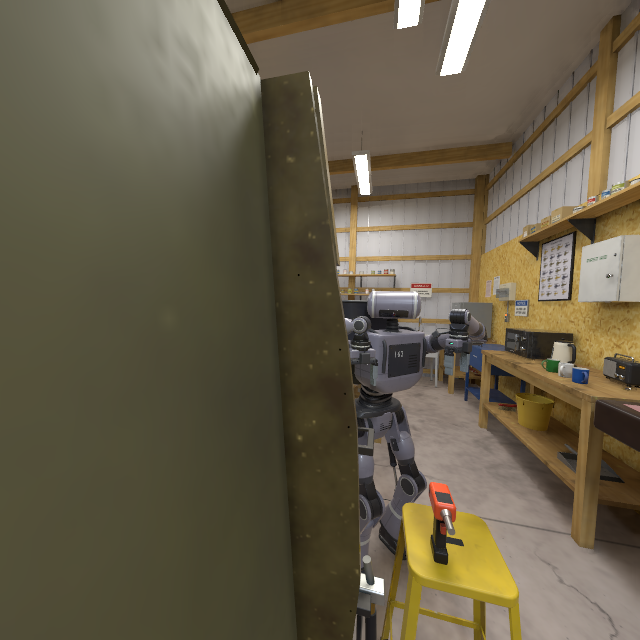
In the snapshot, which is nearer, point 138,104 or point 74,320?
point 74,320

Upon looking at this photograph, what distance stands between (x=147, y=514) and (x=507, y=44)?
390.6cm

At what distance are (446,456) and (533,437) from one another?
0.719 m

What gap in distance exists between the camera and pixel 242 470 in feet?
1.130

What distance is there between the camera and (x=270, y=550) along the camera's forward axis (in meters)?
0.412

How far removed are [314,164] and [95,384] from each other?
449 millimetres

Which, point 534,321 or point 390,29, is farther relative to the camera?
point 534,321

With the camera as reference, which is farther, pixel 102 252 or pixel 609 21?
pixel 609 21

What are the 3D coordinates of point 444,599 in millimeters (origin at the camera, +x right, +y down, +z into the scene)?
(587, 1318, 1210)

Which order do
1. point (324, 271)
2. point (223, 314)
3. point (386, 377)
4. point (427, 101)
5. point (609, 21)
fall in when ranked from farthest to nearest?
point (427, 101) → point (609, 21) → point (386, 377) → point (324, 271) → point (223, 314)

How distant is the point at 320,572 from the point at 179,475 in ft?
1.449

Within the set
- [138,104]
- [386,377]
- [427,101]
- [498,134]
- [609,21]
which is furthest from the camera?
[498,134]

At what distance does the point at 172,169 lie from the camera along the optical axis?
25.1cm

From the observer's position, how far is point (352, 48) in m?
2.423

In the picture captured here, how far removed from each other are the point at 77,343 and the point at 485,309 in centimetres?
483.2

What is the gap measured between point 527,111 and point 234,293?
15.092ft

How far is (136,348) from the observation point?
0.671ft

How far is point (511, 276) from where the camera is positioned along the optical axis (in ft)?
11.746

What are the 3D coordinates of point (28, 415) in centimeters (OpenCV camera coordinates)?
(-16.0, 5.2, 14.1)

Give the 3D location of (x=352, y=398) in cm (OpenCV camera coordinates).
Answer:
(5.8, 14.1, 46.1)

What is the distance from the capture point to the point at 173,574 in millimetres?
228

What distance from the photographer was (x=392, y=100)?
3021 mm

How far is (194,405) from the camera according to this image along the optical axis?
26.4 centimetres
